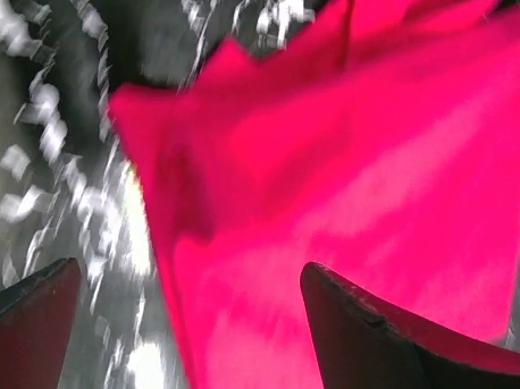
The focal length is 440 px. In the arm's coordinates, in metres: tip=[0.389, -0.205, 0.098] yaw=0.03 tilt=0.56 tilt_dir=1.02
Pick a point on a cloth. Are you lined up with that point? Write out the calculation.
Cloth: pixel (365, 152)
Spot straight below the gripper: (145, 204)
Error right in the image ≈ 0.103 m
Error up in the image ≈ 0.023 m
Image right, in the arm's axes = (cos(yaw), sin(yaw)) = (cos(0.03), sin(0.03)) = (1.000, 0.030)
Image up, in the arm's axes = (-sin(yaw), cos(yaw)) = (-0.030, 1.000)
Move = error right * image right + error up * image up = 0.103 * (1.000, 0.030) + 0.023 * (-0.030, 1.000) = (0.102, 0.026) m
Target = tip + move = (0.389, -0.205) + (0.102, 0.026) = (0.491, -0.179) m
Distance to move = sqrt(0.102^2 + 0.026^2) = 0.105 m
Lined up (within 0.02 m)? 0.105 >= 0.02, so no
